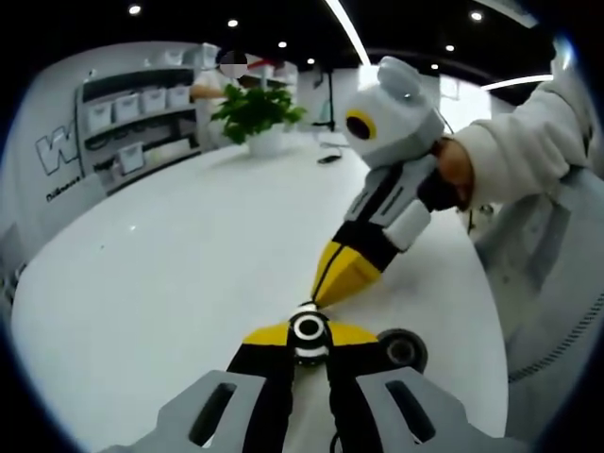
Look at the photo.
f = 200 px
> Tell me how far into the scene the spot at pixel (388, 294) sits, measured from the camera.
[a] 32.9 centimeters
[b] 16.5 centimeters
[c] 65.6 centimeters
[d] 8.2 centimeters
b
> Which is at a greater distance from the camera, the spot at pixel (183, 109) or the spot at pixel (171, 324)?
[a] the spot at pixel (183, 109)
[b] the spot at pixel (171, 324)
a
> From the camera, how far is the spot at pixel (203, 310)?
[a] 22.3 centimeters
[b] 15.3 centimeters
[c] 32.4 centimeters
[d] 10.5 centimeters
b
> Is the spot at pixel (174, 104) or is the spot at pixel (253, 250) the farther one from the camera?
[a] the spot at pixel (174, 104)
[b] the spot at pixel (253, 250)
a
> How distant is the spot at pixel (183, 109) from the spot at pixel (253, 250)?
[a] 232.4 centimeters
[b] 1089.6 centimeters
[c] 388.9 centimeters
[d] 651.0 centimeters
a
